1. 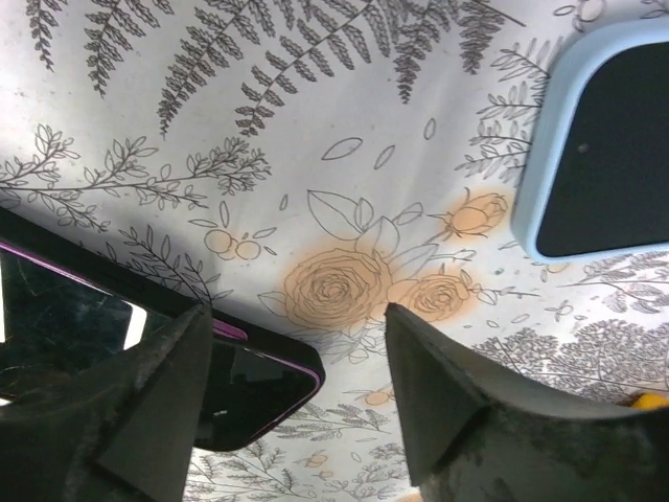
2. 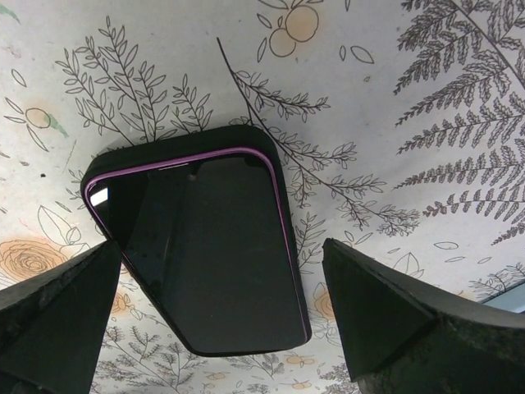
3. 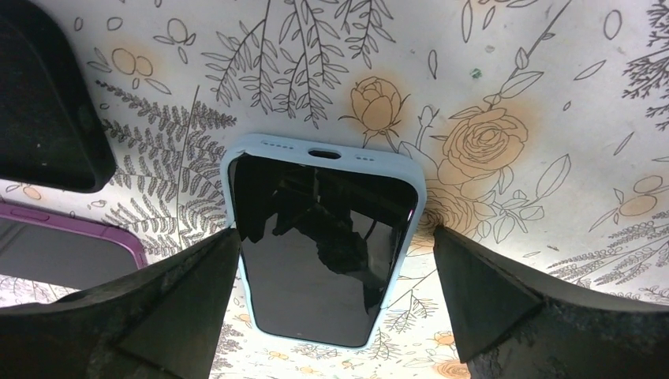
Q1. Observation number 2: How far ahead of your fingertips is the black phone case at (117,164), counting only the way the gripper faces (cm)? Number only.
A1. 1.0

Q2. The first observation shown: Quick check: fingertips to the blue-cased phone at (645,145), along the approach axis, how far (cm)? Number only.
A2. 2.6

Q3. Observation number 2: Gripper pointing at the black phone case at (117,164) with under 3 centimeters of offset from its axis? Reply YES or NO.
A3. NO

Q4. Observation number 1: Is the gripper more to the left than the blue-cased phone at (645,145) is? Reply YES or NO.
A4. YES

